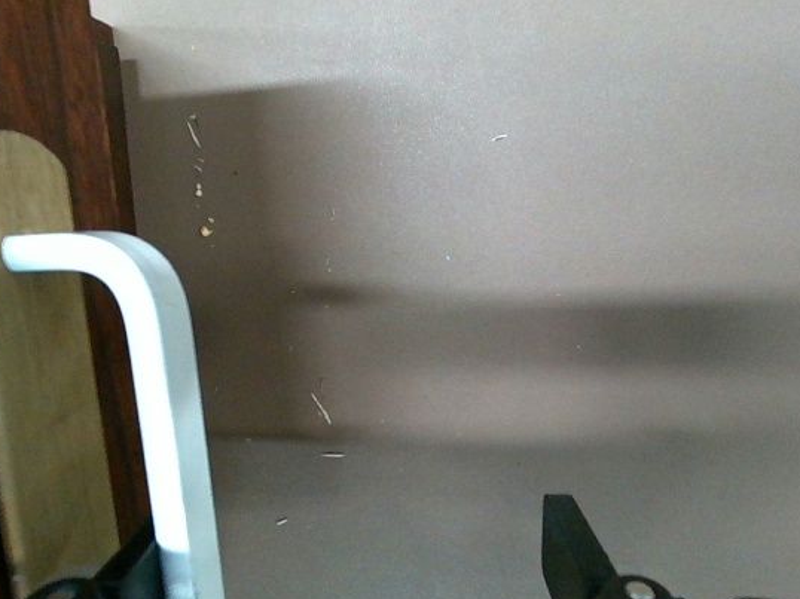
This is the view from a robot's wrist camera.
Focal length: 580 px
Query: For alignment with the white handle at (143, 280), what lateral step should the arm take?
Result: Left 44 mm.
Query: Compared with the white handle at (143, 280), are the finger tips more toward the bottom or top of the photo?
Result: Bottom.
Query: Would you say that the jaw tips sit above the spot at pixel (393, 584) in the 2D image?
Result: Yes.
